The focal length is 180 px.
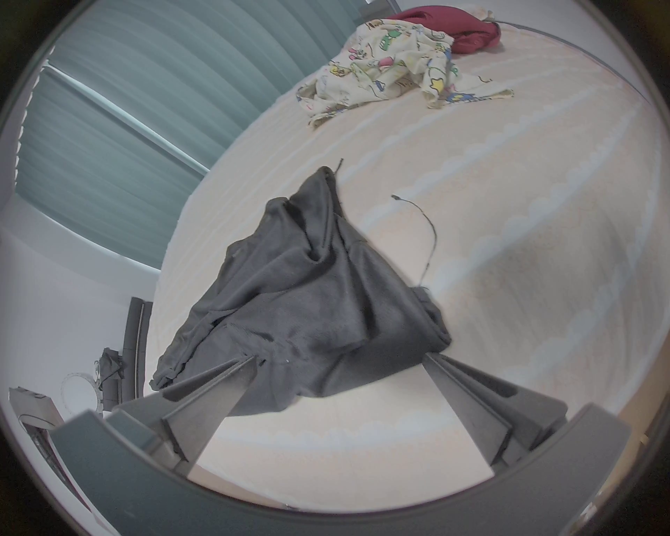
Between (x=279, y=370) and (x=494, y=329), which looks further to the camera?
(x=279, y=370)

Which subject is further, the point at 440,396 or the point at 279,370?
the point at 279,370

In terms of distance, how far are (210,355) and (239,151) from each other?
76.0cm

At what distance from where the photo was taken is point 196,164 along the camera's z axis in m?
1.133

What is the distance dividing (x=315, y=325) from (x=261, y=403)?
0.099m

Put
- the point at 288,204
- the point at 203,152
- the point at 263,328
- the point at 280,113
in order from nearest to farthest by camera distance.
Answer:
1. the point at 263,328
2. the point at 288,204
3. the point at 280,113
4. the point at 203,152

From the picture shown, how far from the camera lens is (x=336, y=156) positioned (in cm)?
21.7

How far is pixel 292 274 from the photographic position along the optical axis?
0.500 feet

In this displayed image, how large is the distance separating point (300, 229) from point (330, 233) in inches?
1.54

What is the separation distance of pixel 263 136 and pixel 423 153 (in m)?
0.563

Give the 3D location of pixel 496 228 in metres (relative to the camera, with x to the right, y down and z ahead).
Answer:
(0.111, -0.027, 0.097)

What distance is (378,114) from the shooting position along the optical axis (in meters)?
0.207

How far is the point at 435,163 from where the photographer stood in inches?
5.42

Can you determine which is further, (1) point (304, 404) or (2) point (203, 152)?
(2) point (203, 152)

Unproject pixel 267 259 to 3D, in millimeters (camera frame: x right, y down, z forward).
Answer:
(-73, -10, 189)

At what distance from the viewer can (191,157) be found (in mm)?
1070

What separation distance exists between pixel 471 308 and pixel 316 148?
289mm

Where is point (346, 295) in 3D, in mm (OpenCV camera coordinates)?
(8, 19, 128)

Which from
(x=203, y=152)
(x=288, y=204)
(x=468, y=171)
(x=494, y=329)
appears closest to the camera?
(x=494, y=329)

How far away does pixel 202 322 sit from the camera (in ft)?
0.741

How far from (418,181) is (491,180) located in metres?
0.062

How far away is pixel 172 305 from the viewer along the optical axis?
421 mm

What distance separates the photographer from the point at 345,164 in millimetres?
200
